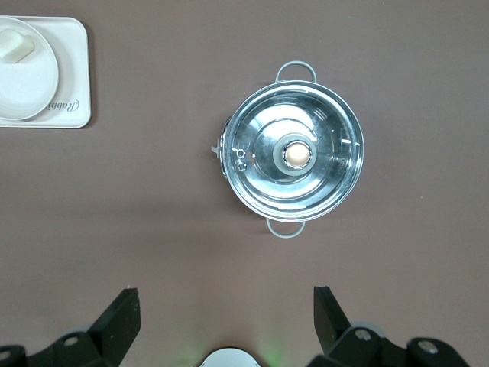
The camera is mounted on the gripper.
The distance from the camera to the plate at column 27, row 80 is 61 centimetres.
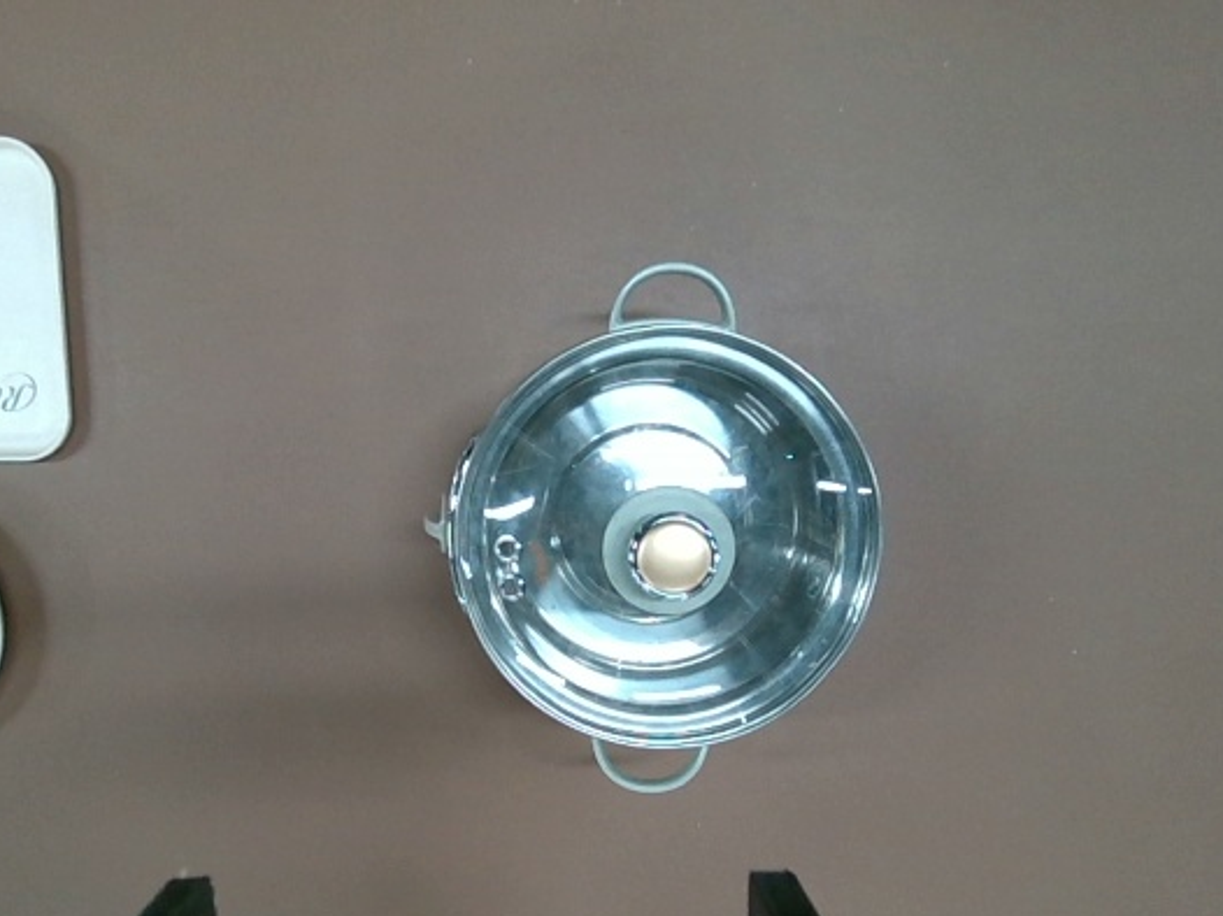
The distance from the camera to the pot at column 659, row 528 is 46 centimetres.
